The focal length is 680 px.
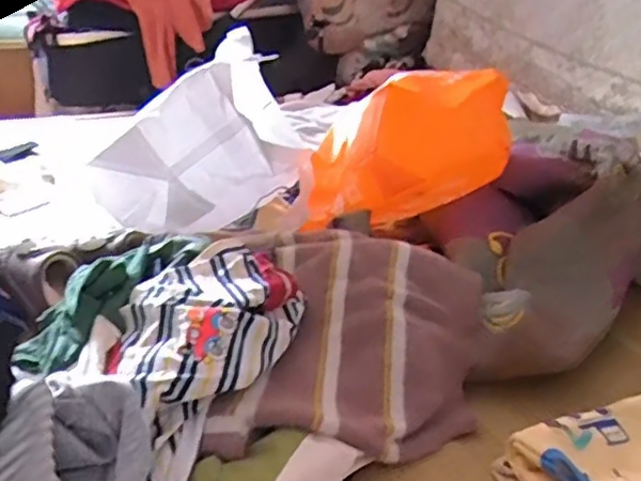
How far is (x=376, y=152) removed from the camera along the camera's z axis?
35.74 inches

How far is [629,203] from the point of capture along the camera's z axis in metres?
0.951

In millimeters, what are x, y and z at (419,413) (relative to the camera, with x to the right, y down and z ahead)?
(100, 175, 687)

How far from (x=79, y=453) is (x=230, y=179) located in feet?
1.558

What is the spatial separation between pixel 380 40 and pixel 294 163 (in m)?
1.287

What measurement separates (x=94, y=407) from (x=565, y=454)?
416 mm

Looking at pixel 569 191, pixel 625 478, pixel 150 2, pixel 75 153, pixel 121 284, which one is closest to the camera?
pixel 625 478

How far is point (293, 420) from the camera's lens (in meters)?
0.621

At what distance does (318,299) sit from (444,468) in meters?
0.219

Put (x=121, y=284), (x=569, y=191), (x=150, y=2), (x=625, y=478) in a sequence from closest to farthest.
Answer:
(x=625, y=478), (x=121, y=284), (x=569, y=191), (x=150, y=2)

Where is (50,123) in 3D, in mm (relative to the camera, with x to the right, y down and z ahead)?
(-628, -272, 1575)

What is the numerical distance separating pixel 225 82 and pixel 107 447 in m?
0.491

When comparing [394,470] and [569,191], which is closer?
[394,470]

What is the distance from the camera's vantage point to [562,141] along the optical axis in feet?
3.558

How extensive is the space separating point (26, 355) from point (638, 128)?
121.3cm

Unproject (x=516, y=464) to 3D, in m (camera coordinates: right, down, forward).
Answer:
(0.185, 0.211, 0.637)

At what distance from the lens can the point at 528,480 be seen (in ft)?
2.044

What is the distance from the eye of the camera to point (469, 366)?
0.758 metres

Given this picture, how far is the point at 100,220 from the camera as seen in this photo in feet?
3.700

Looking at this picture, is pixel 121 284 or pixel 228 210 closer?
pixel 121 284

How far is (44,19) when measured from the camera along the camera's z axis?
186.9 centimetres

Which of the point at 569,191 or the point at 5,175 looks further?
the point at 5,175

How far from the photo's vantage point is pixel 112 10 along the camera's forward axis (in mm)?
1873
